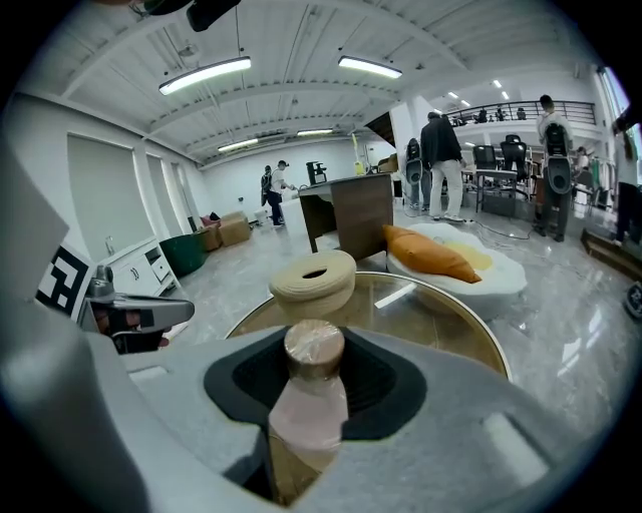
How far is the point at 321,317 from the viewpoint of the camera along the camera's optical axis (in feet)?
1.149

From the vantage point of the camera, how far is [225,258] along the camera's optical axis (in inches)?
96.11

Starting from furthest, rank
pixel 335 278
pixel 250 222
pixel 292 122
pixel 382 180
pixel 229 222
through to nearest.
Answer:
pixel 250 222 → pixel 292 122 → pixel 229 222 → pixel 382 180 → pixel 335 278

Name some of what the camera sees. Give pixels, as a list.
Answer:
- container (306, 396)

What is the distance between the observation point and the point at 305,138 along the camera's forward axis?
15.509 feet

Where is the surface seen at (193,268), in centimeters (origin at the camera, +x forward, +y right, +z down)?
(217.3, -211.4, 27.3)

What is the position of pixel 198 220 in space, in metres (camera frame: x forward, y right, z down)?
(3.711, -3.441, -0.912)

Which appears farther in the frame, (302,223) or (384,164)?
(384,164)

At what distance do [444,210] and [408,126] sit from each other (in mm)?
2469

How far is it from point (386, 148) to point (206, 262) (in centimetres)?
750.8

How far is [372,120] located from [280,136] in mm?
3052

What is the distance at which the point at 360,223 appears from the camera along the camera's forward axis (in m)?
0.948

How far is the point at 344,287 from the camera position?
1.108 ft

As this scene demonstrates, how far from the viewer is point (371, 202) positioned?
92.4 centimetres

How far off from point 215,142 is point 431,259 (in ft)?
16.692

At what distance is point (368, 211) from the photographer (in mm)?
940

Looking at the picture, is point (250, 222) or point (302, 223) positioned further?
point (250, 222)

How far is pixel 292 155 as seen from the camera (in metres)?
4.926
